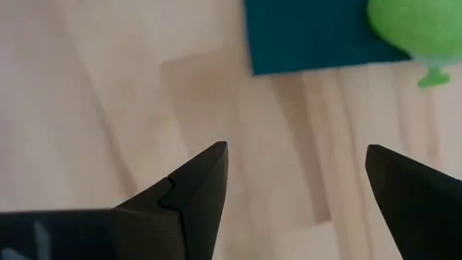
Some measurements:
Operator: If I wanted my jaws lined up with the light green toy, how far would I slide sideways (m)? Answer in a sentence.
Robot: Seen from the wrist camera, the light green toy is offset from the fingertips by 0.079 m to the right.
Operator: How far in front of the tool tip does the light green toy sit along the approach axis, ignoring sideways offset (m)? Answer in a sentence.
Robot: Moving straight along its axis, the tool tip reaches the level of the light green toy after 0.064 m.
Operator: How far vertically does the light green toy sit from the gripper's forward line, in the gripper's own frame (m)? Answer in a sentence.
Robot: Viewed through the wrist-mounted camera, the light green toy is displaced vertically from the gripper's boresight by 0.052 m up.
